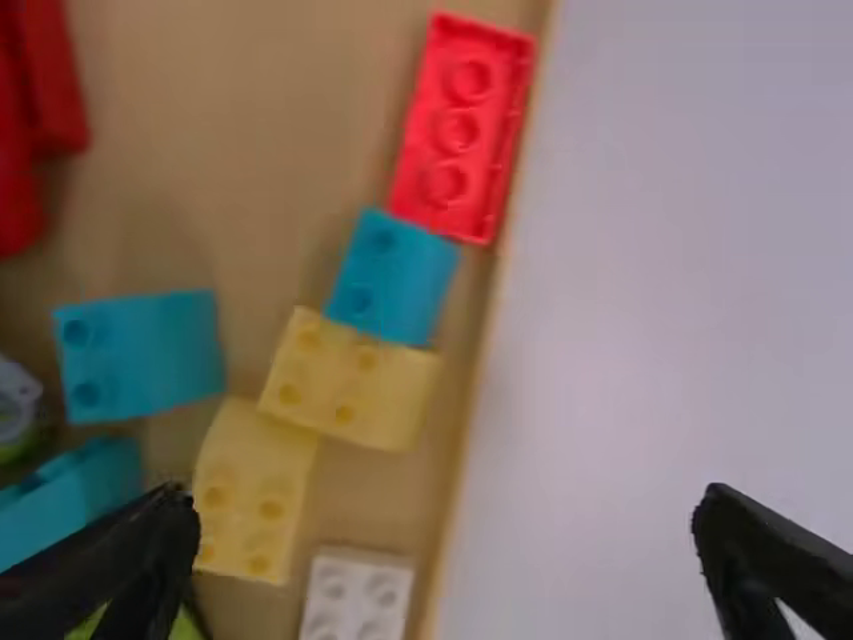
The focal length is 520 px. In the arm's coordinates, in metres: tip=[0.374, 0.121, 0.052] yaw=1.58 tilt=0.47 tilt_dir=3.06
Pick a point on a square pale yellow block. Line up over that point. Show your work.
Square pale yellow block: pixel (348, 386)
Spot straight below the gripper: (429, 430)
Gap right in the picture ≈ -0.024 m
Gap up in the picture ≈ 0.017 m
Picture right, in the arm's axes = (cos(yaw), sin(yaw)) = (cos(1.58), sin(1.58)) = (-0.009, 1.000)
Picture up, in the arm's axes = (-sin(yaw), cos(yaw)) = (-1.000, -0.009)
Move = gap right × picture right + gap up × picture up = -0.024 × (-0.009, 1.000) + 0.017 × (-1.000, -0.009) = (-0.017, -0.024) m
Goal = tip + move = (0.374, 0.121) + (-0.017, -0.024) = (0.357, 0.097) m
Length of the move = √((-0.017)² + (-0.024)²) = 0.029 m
Lined up to begin with (within 0.02 m)? 0.029 ≥ 0.02, so no
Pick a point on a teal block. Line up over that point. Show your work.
Teal block: pixel (397, 270)
Spot straight below the gripper: (429, 430)
Gap right in the picture ≈ -0.010 m
Gap up in the picture ≈ 0.050 m
Picture right, in the arm's axes = (cos(yaw), sin(yaw)) = (cos(1.58), sin(1.58)) = (-0.009, 1.000)
Picture up, in the arm's axes = (-sin(yaw), cos(yaw)) = (-1.000, -0.009)
Move = gap right × picture right + gap up × picture up = -0.010 × (-0.009, 1.000) + 0.050 × (-1.000, -0.009) = (-0.050, -0.010) m
Goal = tip + move = (0.374, 0.121) + (-0.050, -0.010) = (0.324, 0.111) m
Length of the move = √((-0.050)² + (-0.010)²) = 0.051 m
Lined up to begin with (within 0.02 m)? 0.051 ≥ 0.02, so no
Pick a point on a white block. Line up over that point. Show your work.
White block: pixel (360, 590)
Spot straight below the gripper: (429, 430)
Gap right in the picture ≈ -0.022 m
Gap up in the picture ≈ -0.049 m
Picture right, in the arm's axes = (cos(yaw), sin(yaw)) = (cos(1.58), sin(1.58)) = (-0.009, 1.000)
Picture up, in the arm's axes = (-sin(yaw), cos(yaw)) = (-1.000, -0.009)
Move = gap right × picture right + gap up × picture up = -0.022 × (-0.009, 1.000) + (-0.049) × (-1.000, -0.009) = (0.049, -0.022) m
Goal = tip + move = (0.374, 0.121) + (0.049, -0.022) = (0.423, 0.099) m
Length of the move = √(0.049² + (-0.022)²) = 0.054 m
Lined up to begin with (within 0.02 m)? 0.054 ≥ 0.02, so no
